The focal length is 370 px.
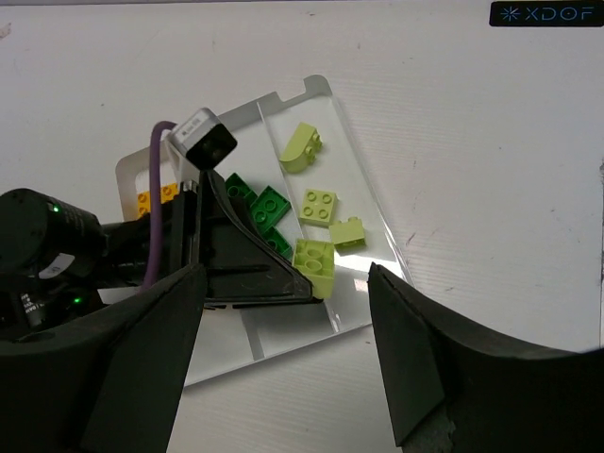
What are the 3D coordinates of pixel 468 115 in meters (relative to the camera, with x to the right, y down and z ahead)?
(0.174, -0.122, 0.384)

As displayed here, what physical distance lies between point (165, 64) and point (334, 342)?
1.372ft

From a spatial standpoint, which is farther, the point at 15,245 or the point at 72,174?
the point at 72,174

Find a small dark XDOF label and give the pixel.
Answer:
[545,12]

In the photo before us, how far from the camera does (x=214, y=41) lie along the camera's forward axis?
1.591ft

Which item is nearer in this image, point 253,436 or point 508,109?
point 253,436

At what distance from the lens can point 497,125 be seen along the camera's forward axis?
375 mm

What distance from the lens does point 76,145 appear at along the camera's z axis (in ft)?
1.614

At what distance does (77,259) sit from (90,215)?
0.116 ft

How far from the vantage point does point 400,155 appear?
38.9 cm

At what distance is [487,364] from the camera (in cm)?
5.7

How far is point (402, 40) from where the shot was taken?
1.391 feet

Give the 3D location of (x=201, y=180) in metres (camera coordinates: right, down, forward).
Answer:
(-0.075, -0.038, 0.276)

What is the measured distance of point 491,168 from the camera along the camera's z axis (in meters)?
0.366

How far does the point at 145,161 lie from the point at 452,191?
350 millimetres

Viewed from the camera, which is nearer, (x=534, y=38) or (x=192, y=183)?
(x=192, y=183)

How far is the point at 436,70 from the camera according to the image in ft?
1.329

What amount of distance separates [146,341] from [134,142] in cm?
44.1
